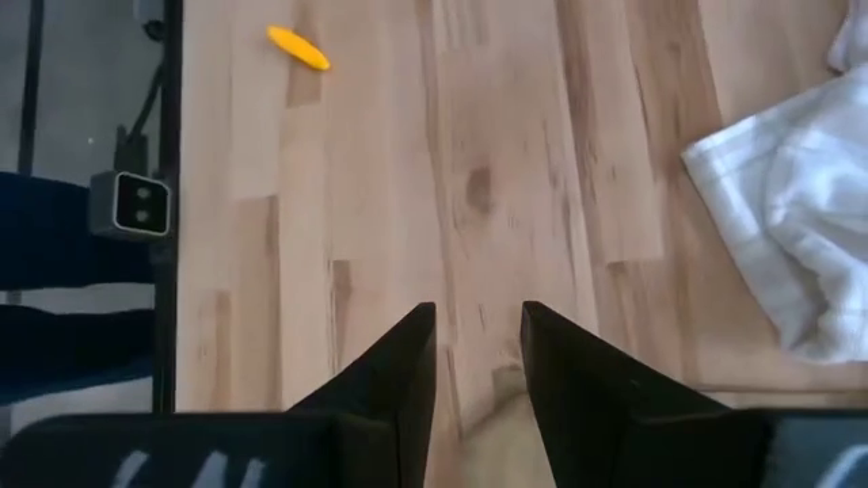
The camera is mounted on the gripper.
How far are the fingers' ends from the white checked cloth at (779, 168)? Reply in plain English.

The gap between the jaw tips and the white checked cloth at (779, 168) is about 9.0 inches.

